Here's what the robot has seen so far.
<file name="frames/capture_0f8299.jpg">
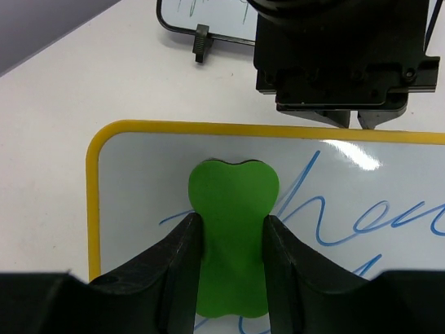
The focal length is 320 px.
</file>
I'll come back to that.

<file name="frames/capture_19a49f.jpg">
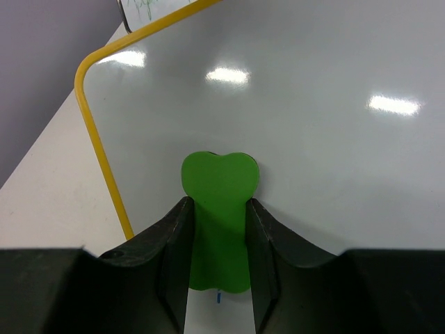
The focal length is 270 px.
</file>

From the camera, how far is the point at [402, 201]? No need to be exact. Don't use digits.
One hundred thirty-nine millimetres
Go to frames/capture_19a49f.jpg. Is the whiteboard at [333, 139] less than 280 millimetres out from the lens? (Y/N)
Y
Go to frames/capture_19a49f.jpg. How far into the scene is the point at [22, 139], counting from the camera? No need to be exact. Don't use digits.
Four hundred thirty-eight millimetres
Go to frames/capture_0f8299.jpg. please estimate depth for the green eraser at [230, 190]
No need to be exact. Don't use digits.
One hundred thirty-six millimetres
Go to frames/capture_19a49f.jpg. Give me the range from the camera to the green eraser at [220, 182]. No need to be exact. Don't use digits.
One hundred forty-two millimetres
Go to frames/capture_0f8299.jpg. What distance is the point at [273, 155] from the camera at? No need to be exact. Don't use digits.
One hundred fifty-one millimetres
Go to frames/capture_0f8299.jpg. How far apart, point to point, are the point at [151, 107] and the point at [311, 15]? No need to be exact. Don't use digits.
Two hundred fifty-nine millimetres
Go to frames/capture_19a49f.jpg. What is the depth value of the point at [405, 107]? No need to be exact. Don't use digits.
One hundred thirty-three millimetres
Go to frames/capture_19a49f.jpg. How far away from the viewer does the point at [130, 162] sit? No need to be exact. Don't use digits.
One hundred sixty-one millimetres
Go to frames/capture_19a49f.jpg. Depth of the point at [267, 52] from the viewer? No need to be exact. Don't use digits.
One hundred forty-one millimetres
